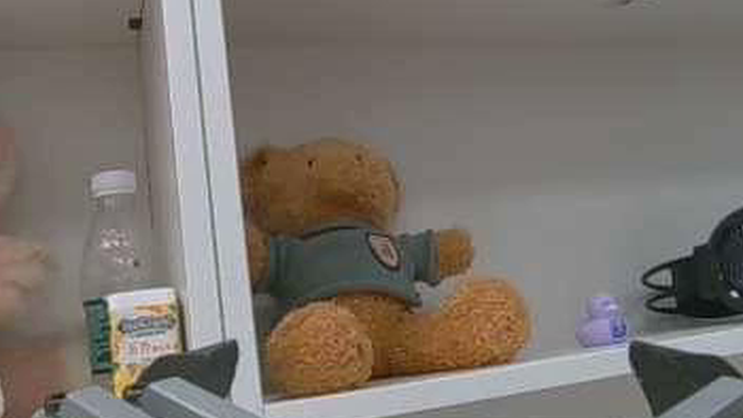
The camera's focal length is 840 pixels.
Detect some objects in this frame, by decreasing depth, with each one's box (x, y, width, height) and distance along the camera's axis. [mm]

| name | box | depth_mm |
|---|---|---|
| brown teddy bear | [242, 140, 289, 257] | 690 |
| small purple toy | [577, 295, 51, 53] | 687 |
| clear plastic bottle | [81, 170, 74, 220] | 600 |

